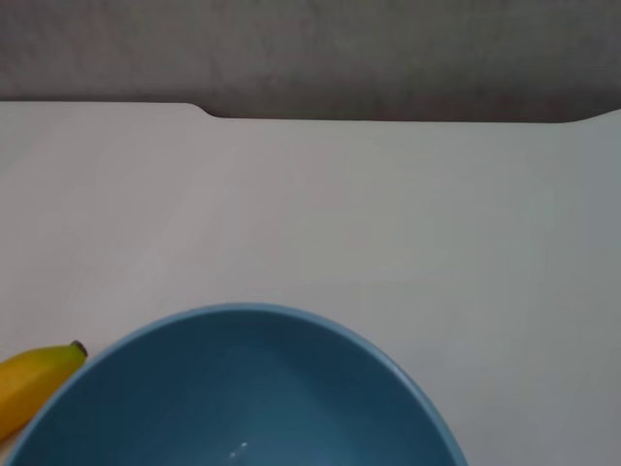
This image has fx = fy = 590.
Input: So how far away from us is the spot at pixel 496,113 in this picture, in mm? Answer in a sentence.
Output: The camera is separated from the spot at pixel 496,113 by 504 millimetres.
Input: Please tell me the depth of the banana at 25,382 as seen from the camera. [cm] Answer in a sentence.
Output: The z-distance from the camera to the banana at 25,382 is 35 centimetres.
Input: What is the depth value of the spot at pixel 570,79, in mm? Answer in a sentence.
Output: The depth of the spot at pixel 570,79 is 461 millimetres.
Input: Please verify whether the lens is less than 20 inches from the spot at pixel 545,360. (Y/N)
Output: Y.
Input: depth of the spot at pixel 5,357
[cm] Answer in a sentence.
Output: The distance from the camera to the spot at pixel 5,357 is 39 centimetres.
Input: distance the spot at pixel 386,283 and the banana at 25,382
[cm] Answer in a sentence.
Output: distance from the spot at pixel 386,283 to the banana at 25,382 is roughly 23 centimetres
